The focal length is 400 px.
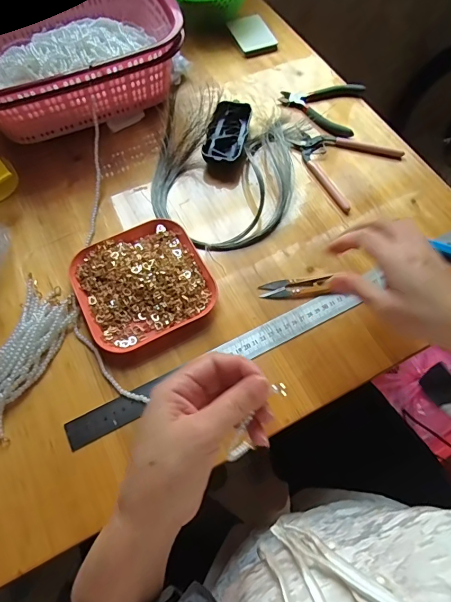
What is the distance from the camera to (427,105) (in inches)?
49.54

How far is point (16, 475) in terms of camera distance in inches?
14.95

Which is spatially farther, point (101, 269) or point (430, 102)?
point (430, 102)

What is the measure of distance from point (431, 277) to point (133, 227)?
351 mm

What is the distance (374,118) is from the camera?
1.927ft

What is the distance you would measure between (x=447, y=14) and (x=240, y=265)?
44.96 inches

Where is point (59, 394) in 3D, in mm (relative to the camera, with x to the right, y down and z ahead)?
(-171, 96, 412)

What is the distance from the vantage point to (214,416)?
25.3 centimetres

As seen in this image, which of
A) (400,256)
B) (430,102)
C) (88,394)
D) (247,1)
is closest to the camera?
(400,256)

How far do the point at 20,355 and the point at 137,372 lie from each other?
118mm

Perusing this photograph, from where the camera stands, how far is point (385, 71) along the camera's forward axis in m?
1.239

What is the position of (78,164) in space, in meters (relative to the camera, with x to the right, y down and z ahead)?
(-0.201, -0.186, 0.547)

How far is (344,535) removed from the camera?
0.302m

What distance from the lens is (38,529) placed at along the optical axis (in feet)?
1.183

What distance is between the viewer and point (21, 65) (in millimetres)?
519

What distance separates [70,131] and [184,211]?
0.212 metres

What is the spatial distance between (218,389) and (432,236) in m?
0.358

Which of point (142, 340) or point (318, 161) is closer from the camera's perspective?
point (142, 340)

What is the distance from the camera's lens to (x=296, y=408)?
0.406 metres

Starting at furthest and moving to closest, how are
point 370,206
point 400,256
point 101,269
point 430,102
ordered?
point 430,102 > point 370,206 > point 101,269 > point 400,256

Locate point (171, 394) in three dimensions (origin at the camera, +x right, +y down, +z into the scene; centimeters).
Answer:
(-3.5, 6.1, 26.4)

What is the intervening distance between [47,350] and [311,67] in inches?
22.60

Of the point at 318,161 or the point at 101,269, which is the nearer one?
the point at 101,269
